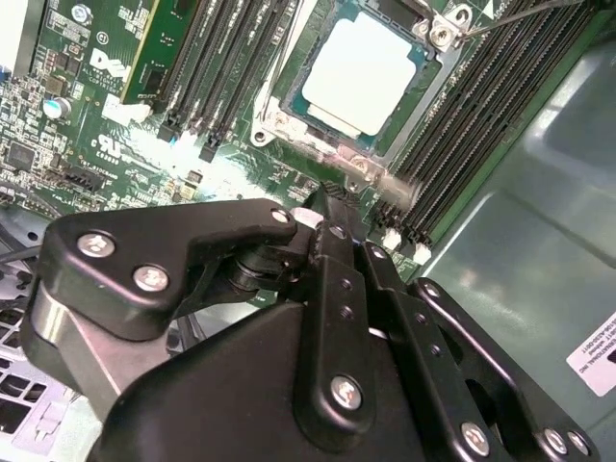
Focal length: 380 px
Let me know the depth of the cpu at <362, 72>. 17.5 cm.
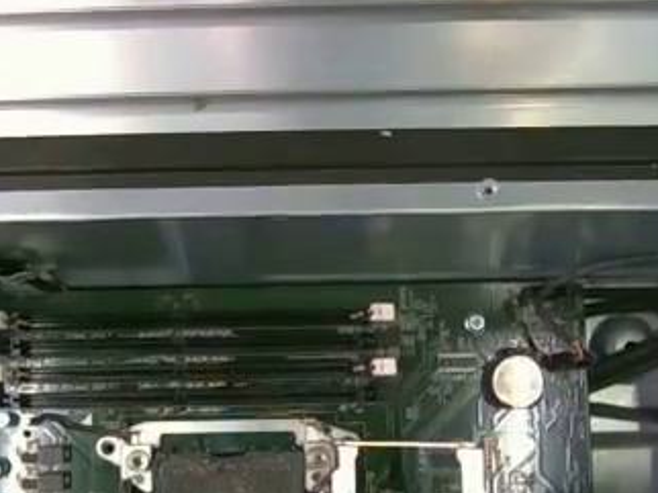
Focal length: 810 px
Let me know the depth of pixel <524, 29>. 38.0 cm.
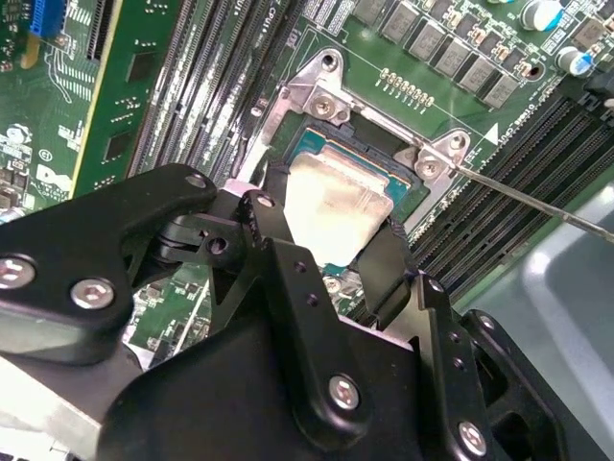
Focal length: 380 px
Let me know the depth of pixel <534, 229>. 16.0 cm.
